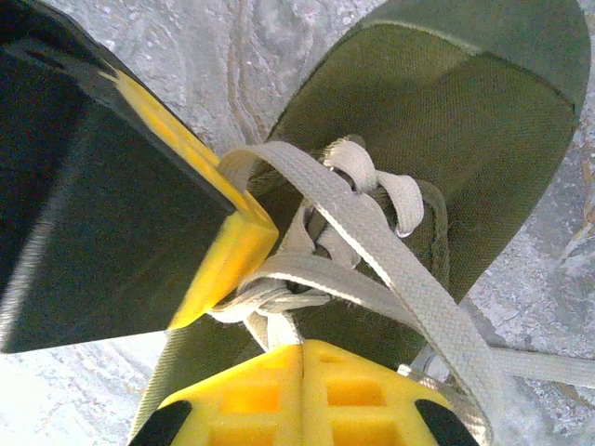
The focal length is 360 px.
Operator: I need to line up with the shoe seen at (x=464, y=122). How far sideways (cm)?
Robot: 5.8 right
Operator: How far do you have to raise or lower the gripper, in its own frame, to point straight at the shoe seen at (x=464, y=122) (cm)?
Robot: 5.0 up
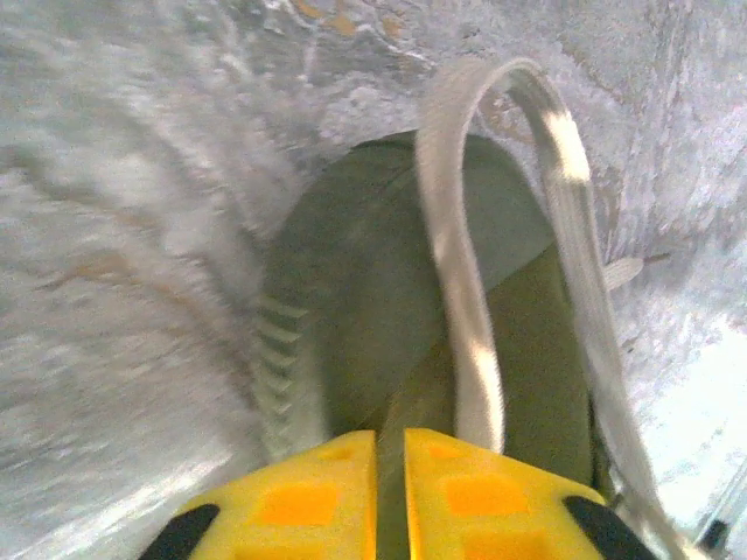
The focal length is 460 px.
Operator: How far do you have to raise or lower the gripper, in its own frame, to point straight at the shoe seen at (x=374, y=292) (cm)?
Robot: 3.0 up
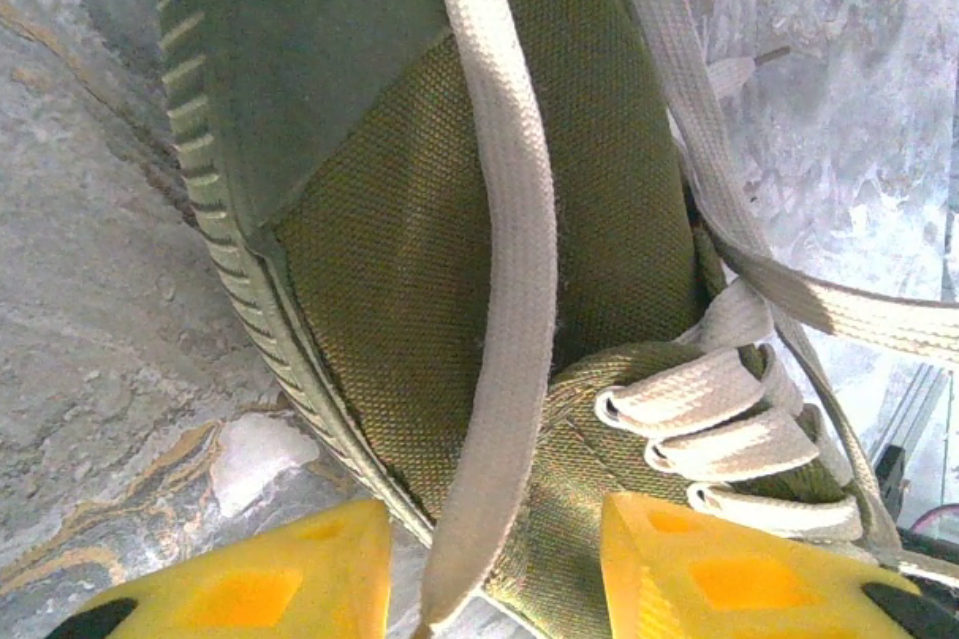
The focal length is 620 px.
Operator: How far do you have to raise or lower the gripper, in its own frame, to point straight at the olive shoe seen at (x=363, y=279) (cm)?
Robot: 3.4 up
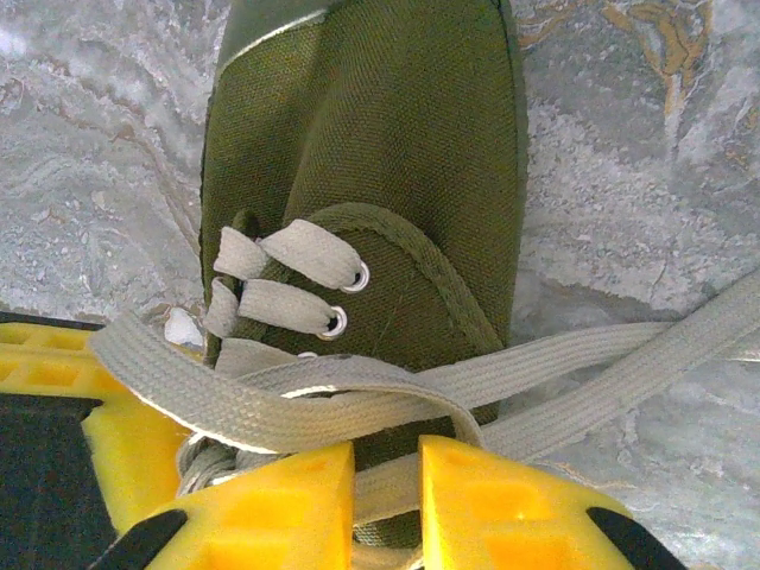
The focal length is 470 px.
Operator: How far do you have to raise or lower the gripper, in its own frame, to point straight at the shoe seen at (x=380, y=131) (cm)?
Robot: 5.8 up
